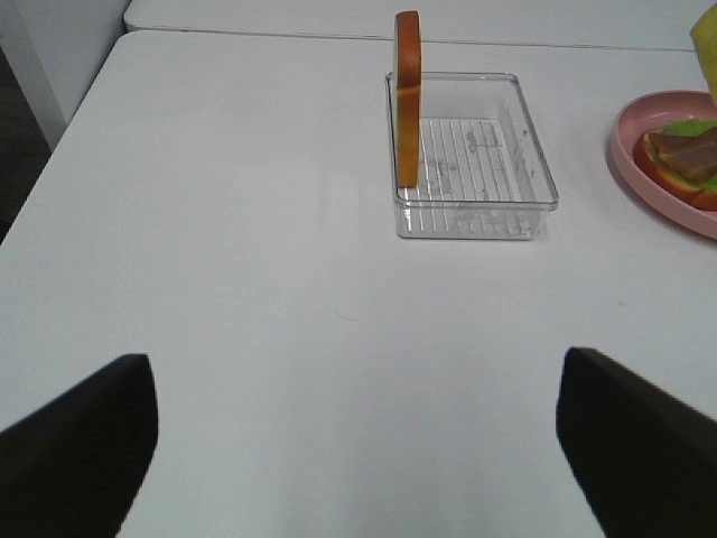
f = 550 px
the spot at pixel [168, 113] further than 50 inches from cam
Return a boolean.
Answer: False
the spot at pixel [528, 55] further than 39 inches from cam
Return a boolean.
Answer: False
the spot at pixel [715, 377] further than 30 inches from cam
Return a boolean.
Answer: False
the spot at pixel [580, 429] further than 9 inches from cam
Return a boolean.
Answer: False
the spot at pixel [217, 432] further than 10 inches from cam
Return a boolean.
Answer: True
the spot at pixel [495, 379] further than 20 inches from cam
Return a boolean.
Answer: False
